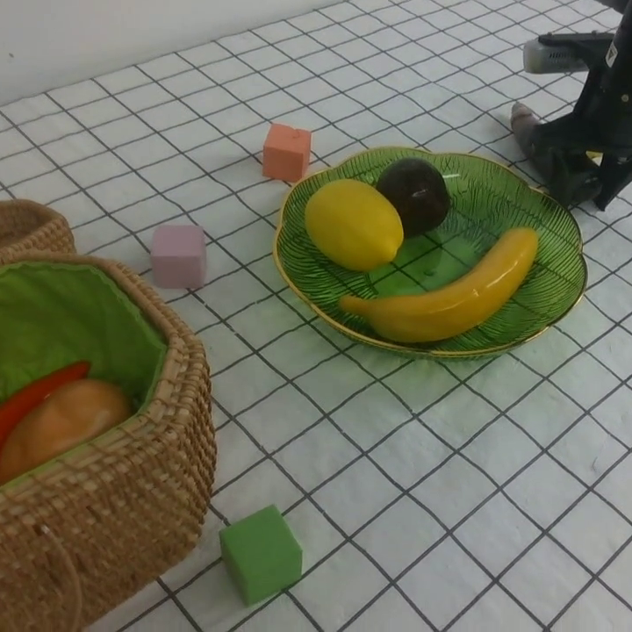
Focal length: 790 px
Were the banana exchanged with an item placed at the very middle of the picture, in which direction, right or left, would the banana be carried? left
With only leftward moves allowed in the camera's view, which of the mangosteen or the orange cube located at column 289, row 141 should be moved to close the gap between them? the mangosteen
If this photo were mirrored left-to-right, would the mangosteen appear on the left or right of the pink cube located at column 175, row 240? left
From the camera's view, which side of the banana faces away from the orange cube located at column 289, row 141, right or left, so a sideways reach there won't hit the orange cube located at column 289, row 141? right
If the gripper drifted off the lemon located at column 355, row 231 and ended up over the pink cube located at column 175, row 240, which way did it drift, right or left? left
